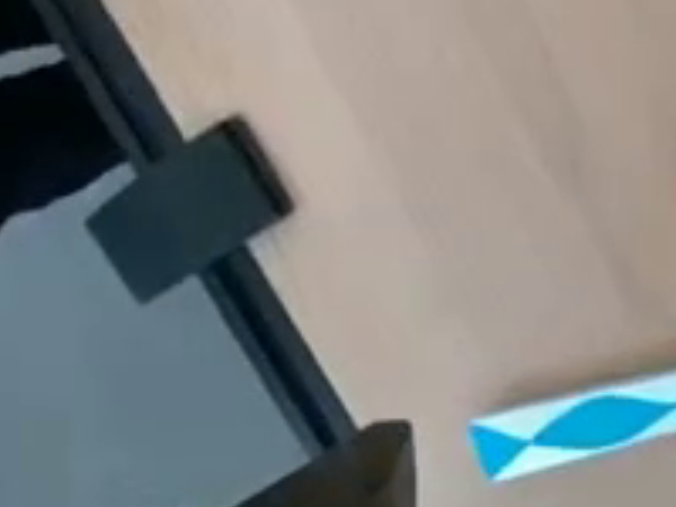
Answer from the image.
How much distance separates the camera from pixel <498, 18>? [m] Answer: 0.208
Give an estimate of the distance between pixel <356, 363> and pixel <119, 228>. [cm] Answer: 6.6
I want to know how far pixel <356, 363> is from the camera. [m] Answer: 0.264
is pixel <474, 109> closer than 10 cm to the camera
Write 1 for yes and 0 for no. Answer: 0
